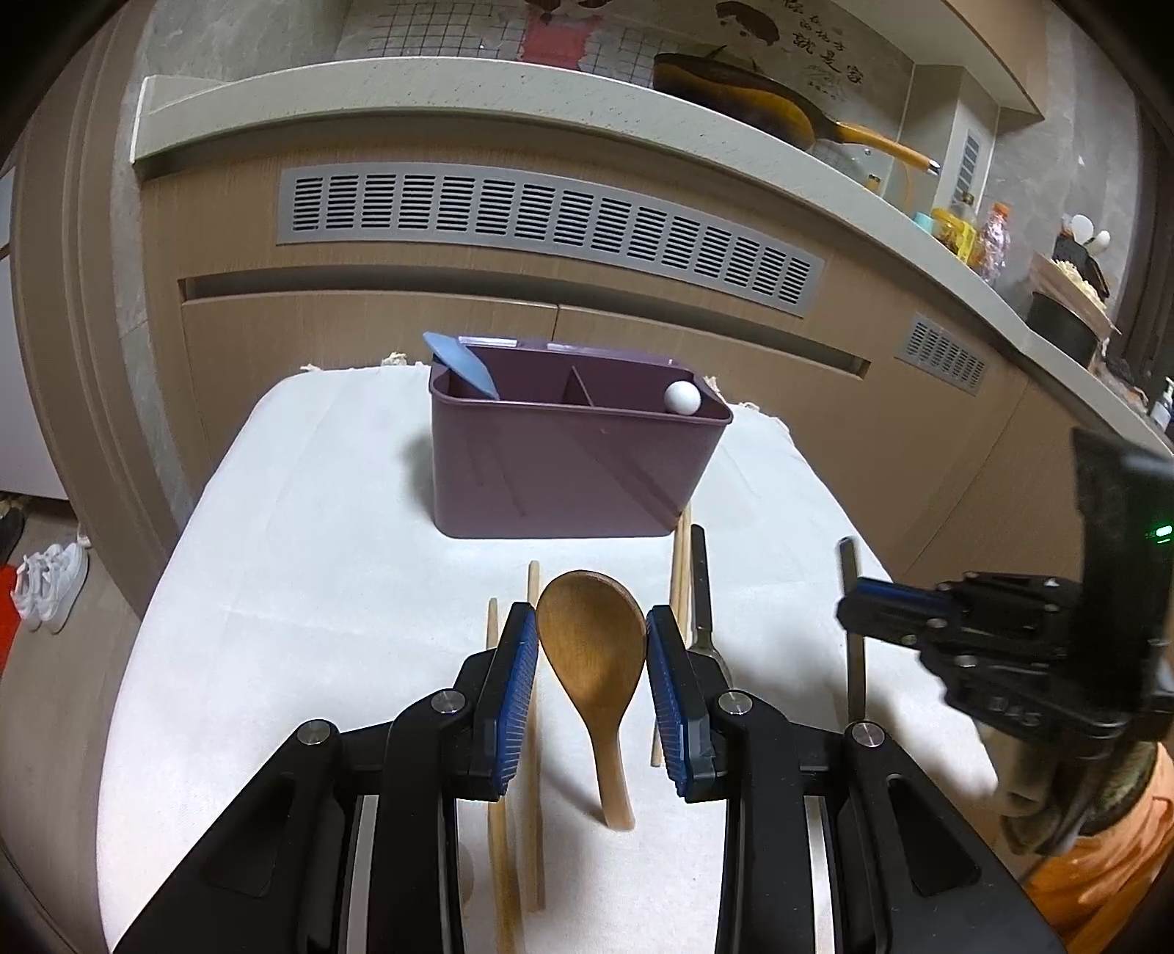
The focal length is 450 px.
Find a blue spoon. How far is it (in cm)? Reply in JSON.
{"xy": [462, 362], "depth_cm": 25.1}
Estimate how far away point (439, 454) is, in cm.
24.8
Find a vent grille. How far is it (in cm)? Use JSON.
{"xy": [454, 203], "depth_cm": 33.8}
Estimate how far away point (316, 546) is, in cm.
25.0
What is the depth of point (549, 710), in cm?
21.0
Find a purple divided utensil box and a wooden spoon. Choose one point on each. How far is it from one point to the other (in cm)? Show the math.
Purple divided utensil box: at (580, 448), depth ≈ 26.0 cm
Wooden spoon: at (588, 621), depth ≈ 11.3 cm
Offset across the image ≈ 5.9 cm
Depth offset = 26.0 − 11.3 = 14.7 cm
Distance = √(offset across the image² + depth offset²) = √(5.9² + 14.7²) = 15.8 cm
